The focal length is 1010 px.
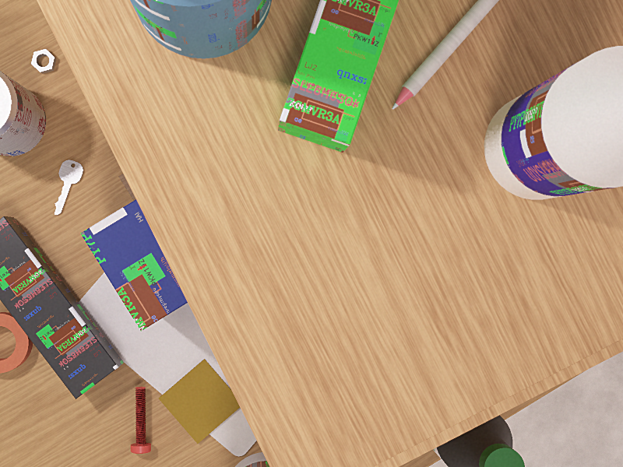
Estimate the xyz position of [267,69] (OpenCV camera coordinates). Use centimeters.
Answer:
(-2.5, -9.2, 56.4)

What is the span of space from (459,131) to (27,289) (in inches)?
19.16

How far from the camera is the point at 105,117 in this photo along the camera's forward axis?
559mm

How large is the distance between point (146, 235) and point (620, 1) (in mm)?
394

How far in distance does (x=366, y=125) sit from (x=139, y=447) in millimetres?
482

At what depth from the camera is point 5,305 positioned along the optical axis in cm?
90.1

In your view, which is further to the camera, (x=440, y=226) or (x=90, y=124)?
(x=90, y=124)

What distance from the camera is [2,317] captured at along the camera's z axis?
92.2cm

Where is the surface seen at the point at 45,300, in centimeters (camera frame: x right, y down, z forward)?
(-23.8, 6.0, 90.3)

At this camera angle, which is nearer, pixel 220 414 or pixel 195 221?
pixel 195 221

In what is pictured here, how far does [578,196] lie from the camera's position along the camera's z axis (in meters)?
0.573

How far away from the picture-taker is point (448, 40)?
0.561 meters

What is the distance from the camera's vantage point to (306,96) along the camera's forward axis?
0.517 metres

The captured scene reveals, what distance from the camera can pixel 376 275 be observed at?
1.856 ft

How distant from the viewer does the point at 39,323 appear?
903 millimetres

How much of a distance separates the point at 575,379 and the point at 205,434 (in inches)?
39.23
